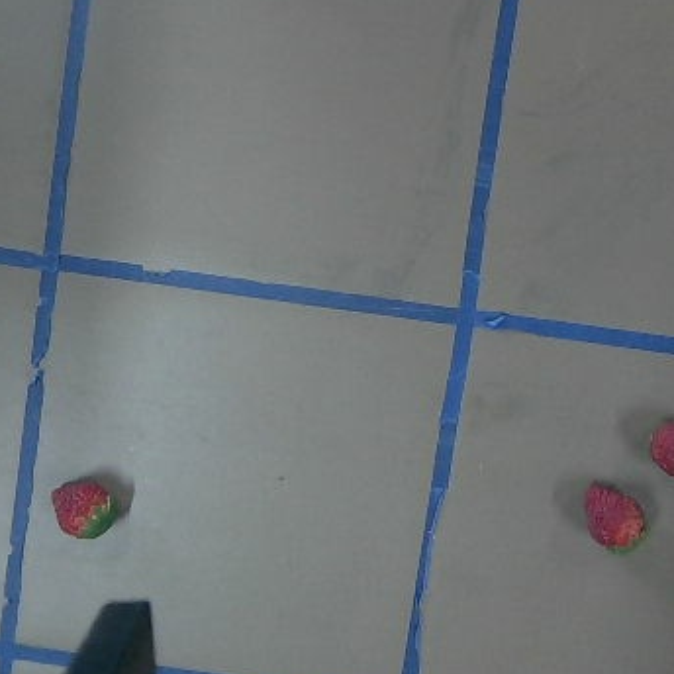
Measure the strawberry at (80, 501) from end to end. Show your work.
Physical size ≈ 3.3 cm
Endpoints: (71, 483), (97, 535)
Apparent size = √((97 - 71)² + (535 - 483)²) = 58 px
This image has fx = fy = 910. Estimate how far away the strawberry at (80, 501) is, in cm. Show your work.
Distance = focal length × physical size / apparent size = 910 × 3.3 / 58 = 51.8 cm
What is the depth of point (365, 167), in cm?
51.7
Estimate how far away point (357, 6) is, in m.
0.512
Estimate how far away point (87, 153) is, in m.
0.523
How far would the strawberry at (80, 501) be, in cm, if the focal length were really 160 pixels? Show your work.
Distance = focal length × physical size / apparent size = 160 × 3.3 / 58 = 9.1 cm
